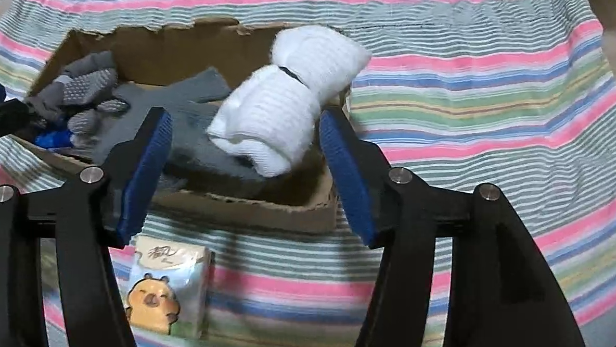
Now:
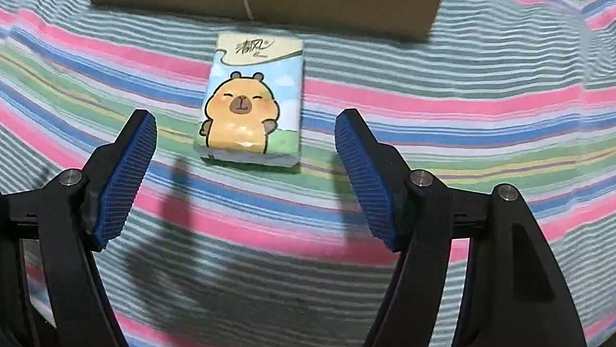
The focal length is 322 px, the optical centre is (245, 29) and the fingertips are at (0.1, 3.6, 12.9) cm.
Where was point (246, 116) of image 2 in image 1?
[155, 309]
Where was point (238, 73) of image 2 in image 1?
[150, 275]
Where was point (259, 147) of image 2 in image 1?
[164, 331]
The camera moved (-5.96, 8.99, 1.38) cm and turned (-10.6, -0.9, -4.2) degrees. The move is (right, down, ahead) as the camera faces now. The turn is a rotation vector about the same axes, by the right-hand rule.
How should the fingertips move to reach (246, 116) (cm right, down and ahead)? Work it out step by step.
In image 1: (155, 309)
Lens distortion: too large to triangulate
Estimated depth ≈ 13.6 cm
Right of the camera = (x − centre x) × depth / focal length = (246 − 245) × 13.6 / 322 = 0.0 cm
Down from the camera = (y − centre y) × depth / focal length = (116 − 29) × 13.6 / 322 = 3.7 cm
Offset = (right, down, depth) − fingertips = (0.0, 3.7, 13.6) − (0.1, 3.6, 12.9) = (-0.1, 0.1, 0.7) cm
Between the fingers? maybe
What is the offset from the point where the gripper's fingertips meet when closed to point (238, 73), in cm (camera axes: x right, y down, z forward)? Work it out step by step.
In image 1: (150, 275)
Lens distortion: too large to triangulate
Estimated depth ≈ 15.1 cm
Right of the camera = (x − centre x) × depth / focal length = (238 − 245) × 15.1 / 322 = -0.3 cm
Down from the camera = (y − centre y) × depth / focal length = (73 − 29) × 15.1 / 322 = 2.1 cm
Offset = (right, down, depth) − fingertips = (-0.3, 2.1, 15.1) − (0.1, 3.6, 12.9) = (-0.4, -1.5, 2.2) cm
Between the fingers? no
